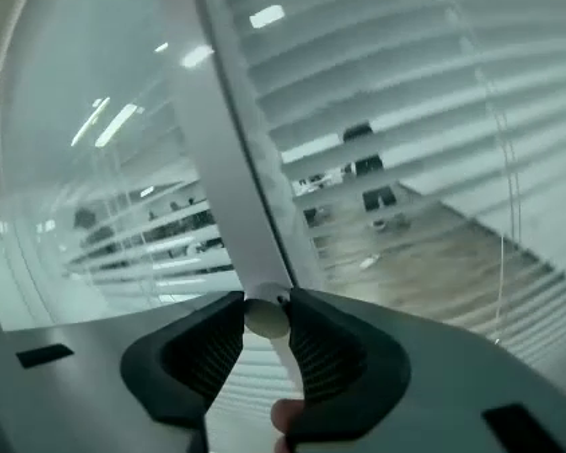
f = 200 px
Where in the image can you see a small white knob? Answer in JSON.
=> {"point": [264, 318]}
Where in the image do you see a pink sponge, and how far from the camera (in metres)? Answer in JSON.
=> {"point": null, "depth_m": null}
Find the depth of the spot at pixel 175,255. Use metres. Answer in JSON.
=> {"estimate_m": 0.190}
